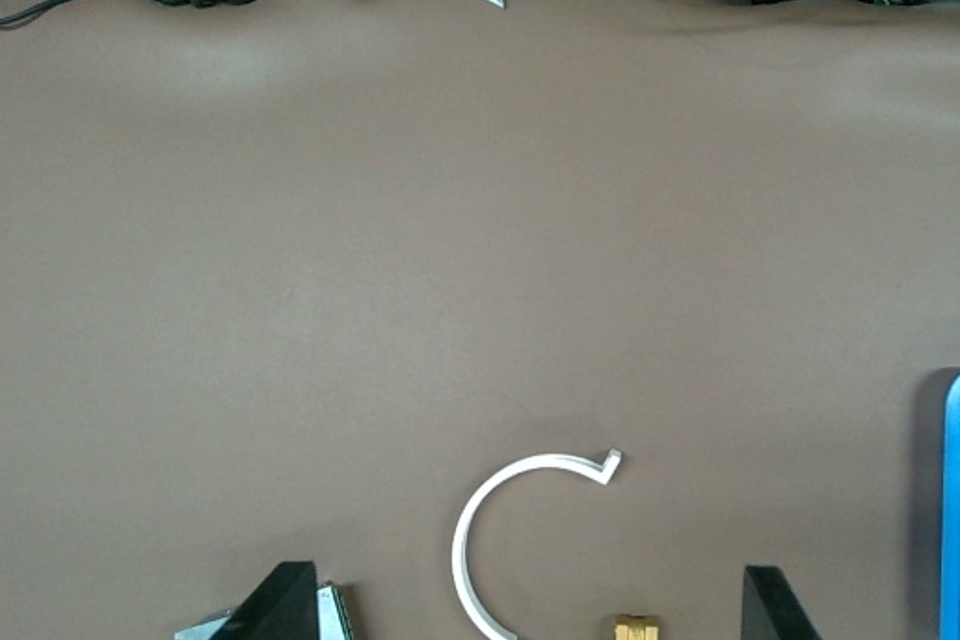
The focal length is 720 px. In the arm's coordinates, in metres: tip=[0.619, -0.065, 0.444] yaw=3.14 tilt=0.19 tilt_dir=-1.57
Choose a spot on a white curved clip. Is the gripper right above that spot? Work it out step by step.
White curved clip: pixel (542, 462)
Where the gripper would land: (565, 463)
Error right in the image ≈ -0.019 m
Error up in the image ≈ 0.002 m
Image right, in the arm's axes = (cos(yaw), sin(yaw)) = (cos(3.14), sin(3.14)) = (-1.000, 0.002)
Image up, in the arm's axes = (-sin(yaw), cos(yaw)) = (-0.002, -1.000)
Move = error right * image right + error up * image up = -0.019 * (-1.000, 0.002) + 0.002 * (-0.002, -1.000) = (0.019, -0.002) m
Goal = tip + move = (0.619, -0.065) + (0.019, -0.002) = (0.638, -0.067) m
Length of the move = sqrt(0.019^2 + (-0.002)^2) = 0.019 m
Lined up (within 0.02 m)? 0.019 < 0.02, so yes
